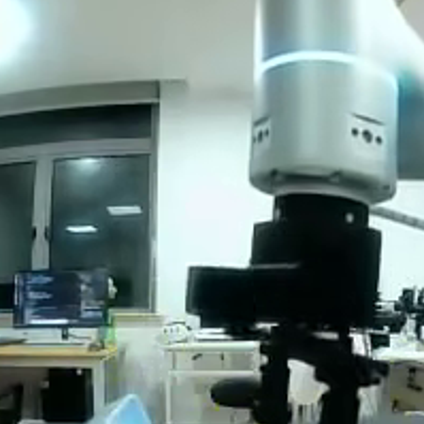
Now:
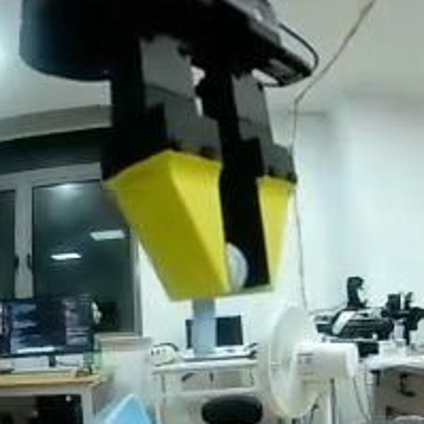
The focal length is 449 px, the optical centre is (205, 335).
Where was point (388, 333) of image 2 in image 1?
[400, 326]
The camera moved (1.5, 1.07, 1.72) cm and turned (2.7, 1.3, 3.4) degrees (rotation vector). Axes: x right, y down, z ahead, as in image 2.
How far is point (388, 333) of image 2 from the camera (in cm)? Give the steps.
Same point in image 1: (400, 326)
Lens distortion: too large to triangulate
Estimated depth ≈ 172.0 cm
